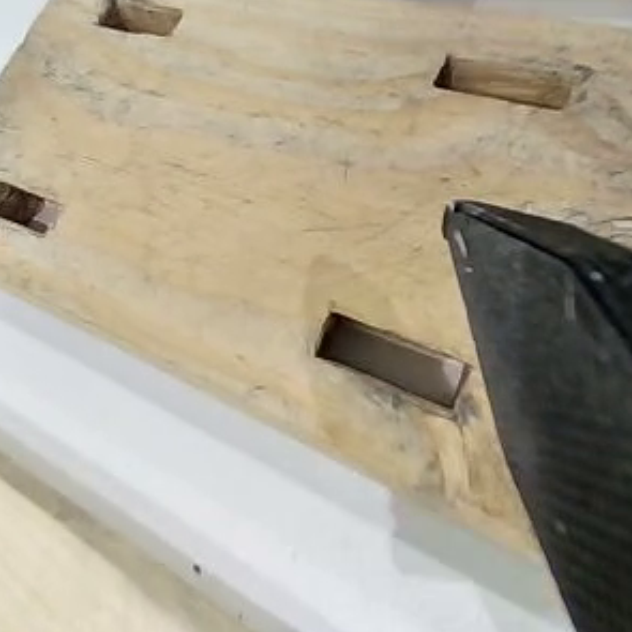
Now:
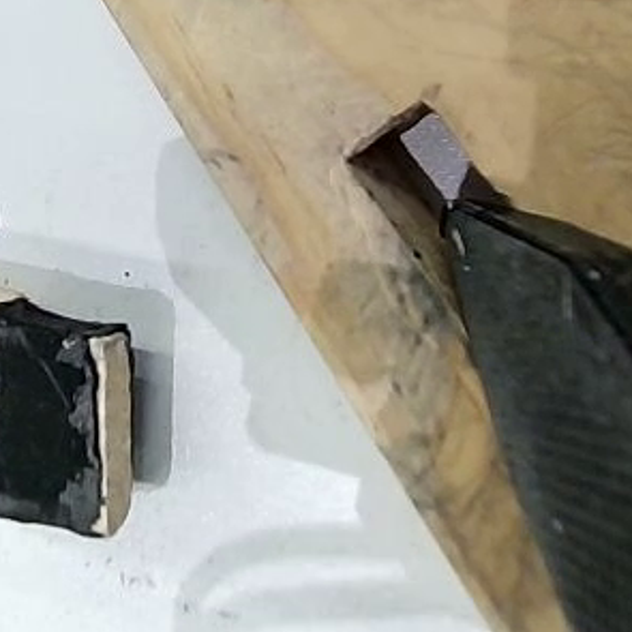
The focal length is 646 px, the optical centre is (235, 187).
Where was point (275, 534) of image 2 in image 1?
out of view
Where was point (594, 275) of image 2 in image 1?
on the gripper
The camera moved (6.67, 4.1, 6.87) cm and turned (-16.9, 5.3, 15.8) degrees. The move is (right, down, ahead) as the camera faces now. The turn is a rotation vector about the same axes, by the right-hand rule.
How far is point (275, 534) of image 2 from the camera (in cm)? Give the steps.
In image 1: out of view, so can't triangulate
Estimated depth ≈ 10.8 cm
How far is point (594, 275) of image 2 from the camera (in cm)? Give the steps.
In image 1: it moves with the camera, so can't triangulate
Estimated depth ≈ 6.5 cm
